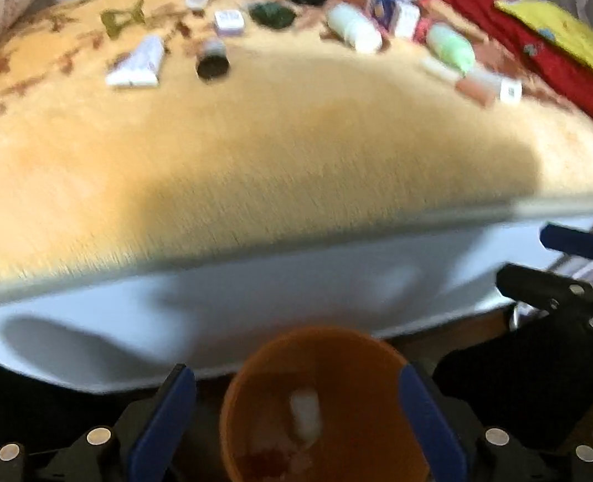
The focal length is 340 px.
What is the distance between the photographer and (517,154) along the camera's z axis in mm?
223

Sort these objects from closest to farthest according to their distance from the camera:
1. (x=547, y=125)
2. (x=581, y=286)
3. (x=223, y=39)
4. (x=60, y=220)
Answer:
(x=581, y=286), (x=60, y=220), (x=547, y=125), (x=223, y=39)

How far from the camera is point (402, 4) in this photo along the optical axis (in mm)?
365

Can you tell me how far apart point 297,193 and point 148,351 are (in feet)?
0.998

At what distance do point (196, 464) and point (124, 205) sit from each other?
19.77 inches

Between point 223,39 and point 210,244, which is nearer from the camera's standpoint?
point 210,244

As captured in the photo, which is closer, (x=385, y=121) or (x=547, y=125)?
(x=385, y=121)

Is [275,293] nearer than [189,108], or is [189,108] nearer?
[189,108]

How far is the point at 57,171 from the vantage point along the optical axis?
0.154 meters

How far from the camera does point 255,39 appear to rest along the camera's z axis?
0.325 m

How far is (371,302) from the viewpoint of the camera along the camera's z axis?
16.94 inches

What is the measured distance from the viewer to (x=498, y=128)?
0.752 ft

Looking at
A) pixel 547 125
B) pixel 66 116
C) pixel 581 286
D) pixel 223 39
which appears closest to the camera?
pixel 581 286

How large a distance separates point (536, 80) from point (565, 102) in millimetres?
68

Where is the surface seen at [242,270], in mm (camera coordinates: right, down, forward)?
(-45, 24, 282)

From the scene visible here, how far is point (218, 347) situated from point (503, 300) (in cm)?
60.3

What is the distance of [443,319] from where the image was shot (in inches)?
24.58

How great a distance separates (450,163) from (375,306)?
0.897 ft

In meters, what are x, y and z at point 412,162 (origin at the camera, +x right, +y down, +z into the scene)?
(0.072, -0.051, 0.201)

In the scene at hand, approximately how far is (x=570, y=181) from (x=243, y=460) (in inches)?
22.59

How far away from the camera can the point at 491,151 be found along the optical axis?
0.216 metres

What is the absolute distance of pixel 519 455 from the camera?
5.5 centimetres

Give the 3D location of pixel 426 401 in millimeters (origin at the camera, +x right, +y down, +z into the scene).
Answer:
(37, 44, 83)
